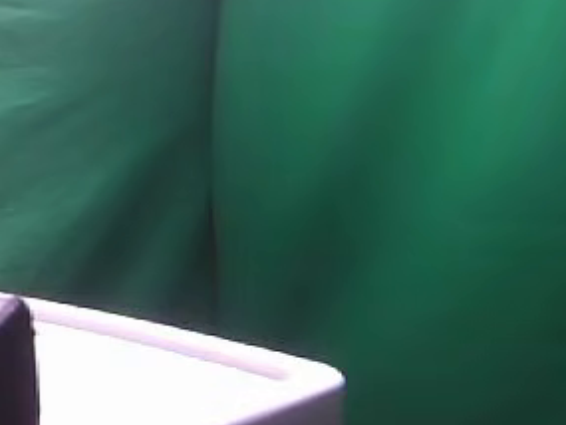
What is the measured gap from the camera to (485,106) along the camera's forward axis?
50.7 cm

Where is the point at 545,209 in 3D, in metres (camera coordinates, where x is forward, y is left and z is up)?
(0.502, -0.136, 0.001)

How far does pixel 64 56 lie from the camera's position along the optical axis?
0.554 m

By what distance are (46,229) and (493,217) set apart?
9.69 inches

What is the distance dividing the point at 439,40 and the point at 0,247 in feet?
0.860

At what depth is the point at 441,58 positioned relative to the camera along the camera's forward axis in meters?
0.516

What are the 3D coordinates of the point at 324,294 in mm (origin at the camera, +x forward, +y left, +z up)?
(575, -24, -48)

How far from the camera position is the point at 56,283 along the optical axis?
56.1cm

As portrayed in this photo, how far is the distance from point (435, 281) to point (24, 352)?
0.436 m

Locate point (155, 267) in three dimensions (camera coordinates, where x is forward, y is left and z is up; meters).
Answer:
(0.606, 0.077, -0.033)

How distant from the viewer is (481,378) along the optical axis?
20.99 inches

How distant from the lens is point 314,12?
0.546m

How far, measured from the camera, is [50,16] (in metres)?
0.547

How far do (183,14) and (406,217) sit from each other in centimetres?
19.1

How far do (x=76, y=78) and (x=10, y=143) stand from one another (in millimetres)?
52

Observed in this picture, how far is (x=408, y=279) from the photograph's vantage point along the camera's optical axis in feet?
1.782

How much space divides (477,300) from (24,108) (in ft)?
0.881

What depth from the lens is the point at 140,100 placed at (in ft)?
1.924
